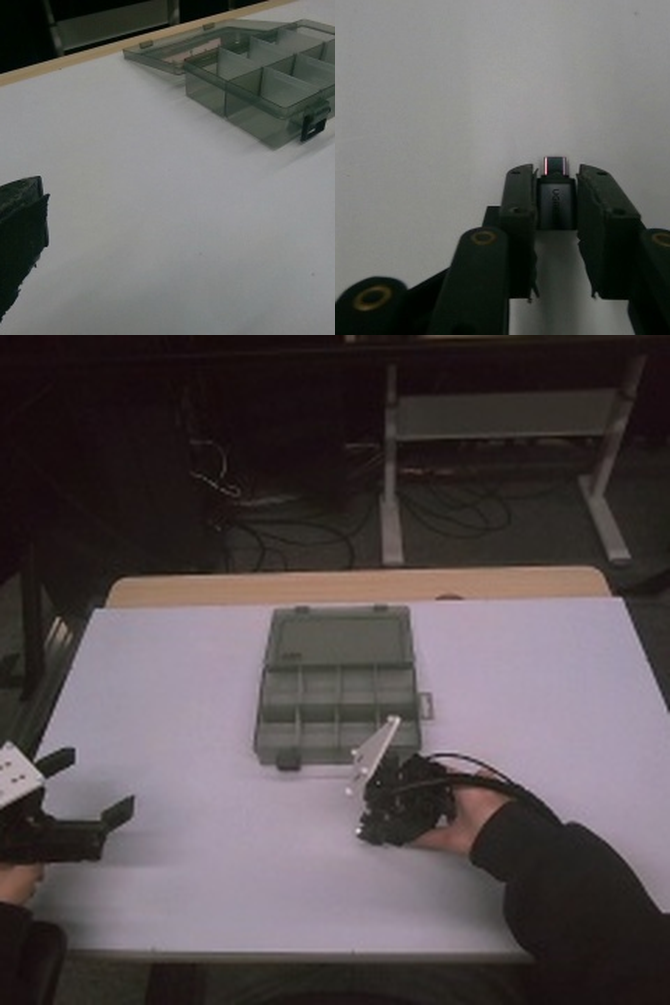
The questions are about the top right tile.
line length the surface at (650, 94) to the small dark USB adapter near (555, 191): 62 mm
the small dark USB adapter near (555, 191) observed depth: 89 mm
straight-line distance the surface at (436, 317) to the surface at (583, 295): 72 mm
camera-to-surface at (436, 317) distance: 48 mm
